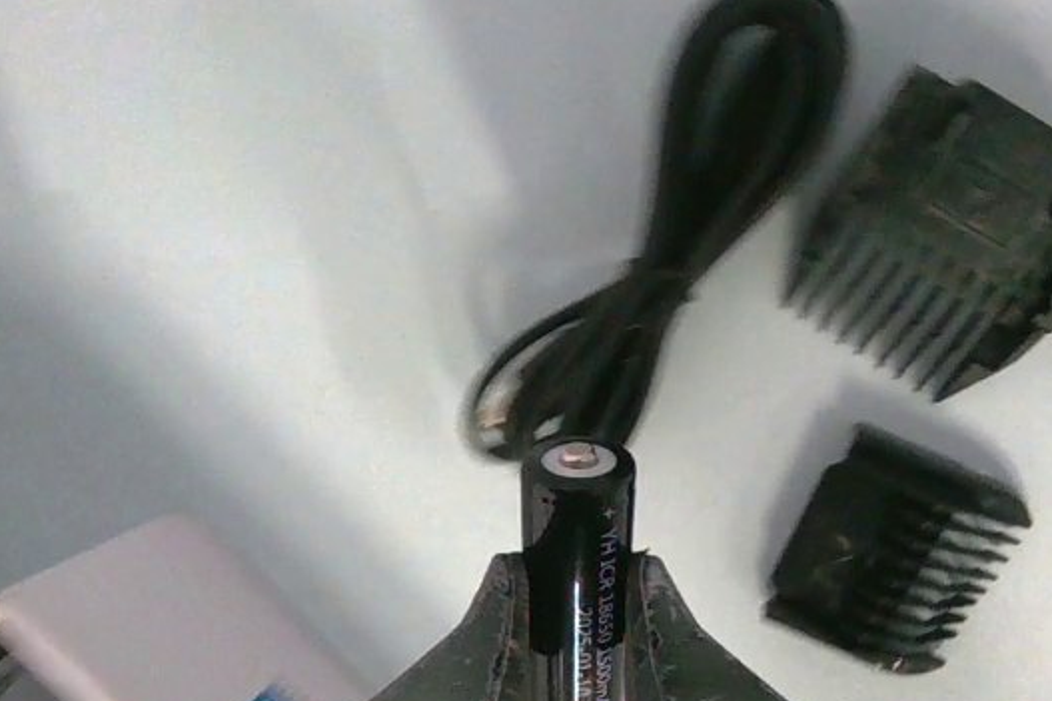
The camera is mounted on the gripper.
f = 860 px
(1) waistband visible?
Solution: Nope
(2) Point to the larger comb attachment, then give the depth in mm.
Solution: (963, 224), 158mm
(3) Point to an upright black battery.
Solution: (581, 510)
